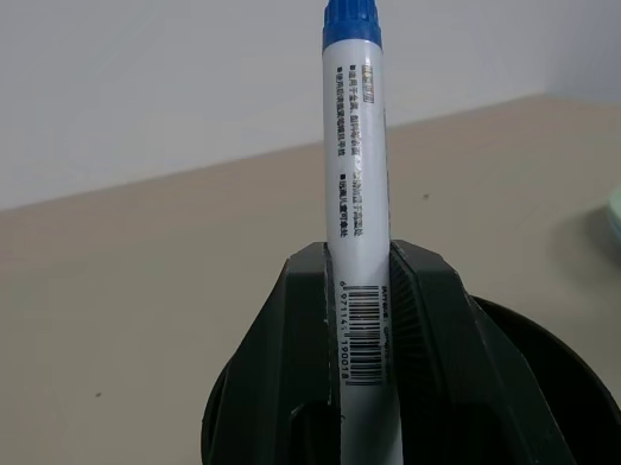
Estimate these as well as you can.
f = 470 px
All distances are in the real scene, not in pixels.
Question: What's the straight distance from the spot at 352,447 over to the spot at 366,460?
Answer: 3 mm

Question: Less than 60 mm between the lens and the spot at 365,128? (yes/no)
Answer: No

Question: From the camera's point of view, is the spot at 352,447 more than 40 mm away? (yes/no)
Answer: Yes

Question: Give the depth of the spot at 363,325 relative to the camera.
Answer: 85 mm

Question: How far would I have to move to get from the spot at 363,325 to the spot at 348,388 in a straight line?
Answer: 11 mm

